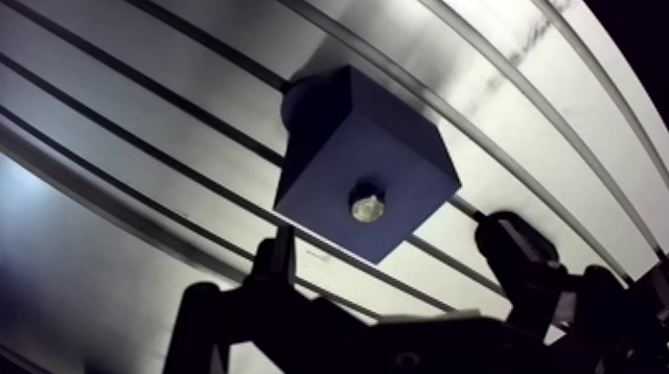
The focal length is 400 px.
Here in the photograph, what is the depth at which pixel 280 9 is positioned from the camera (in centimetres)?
22.3

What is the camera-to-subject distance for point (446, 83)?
247mm

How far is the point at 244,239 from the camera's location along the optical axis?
331 millimetres

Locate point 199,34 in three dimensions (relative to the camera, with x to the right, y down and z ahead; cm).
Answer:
(-8.7, -9.9, 23.7)

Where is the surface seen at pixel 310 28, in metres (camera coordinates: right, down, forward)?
(-0.014, -0.096, 0.230)

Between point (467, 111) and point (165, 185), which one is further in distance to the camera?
point (165, 185)

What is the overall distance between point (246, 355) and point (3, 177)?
325 mm

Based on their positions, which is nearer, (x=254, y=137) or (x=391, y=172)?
(x=391, y=172)

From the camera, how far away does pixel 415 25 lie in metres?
0.226

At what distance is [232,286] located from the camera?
34.9cm

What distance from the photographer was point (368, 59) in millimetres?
243

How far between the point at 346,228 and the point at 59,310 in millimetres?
416

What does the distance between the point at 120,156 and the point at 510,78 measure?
29.5 centimetres

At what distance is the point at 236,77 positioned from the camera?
0.249 meters

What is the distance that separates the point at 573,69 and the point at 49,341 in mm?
704

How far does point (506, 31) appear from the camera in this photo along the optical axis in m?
0.224

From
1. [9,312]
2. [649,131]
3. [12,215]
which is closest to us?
[649,131]

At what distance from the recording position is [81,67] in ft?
0.788

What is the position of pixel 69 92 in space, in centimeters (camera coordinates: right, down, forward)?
(-20.1, -7.2, 25.0)

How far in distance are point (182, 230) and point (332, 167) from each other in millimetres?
186

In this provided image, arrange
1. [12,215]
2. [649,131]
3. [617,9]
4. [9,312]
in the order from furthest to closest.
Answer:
[9,312], [12,215], [649,131], [617,9]

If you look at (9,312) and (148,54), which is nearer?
(148,54)

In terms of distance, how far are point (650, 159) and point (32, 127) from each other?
53.8 centimetres
